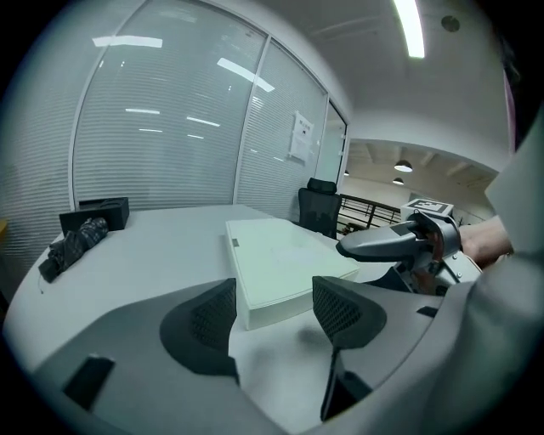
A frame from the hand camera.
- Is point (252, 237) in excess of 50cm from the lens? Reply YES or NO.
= NO
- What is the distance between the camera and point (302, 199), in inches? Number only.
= 53.1
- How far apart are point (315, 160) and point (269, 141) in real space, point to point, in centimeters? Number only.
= 77.2
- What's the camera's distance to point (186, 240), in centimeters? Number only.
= 33.3
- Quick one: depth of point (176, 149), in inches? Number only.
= 22.9
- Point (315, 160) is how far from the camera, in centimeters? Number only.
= 148.8
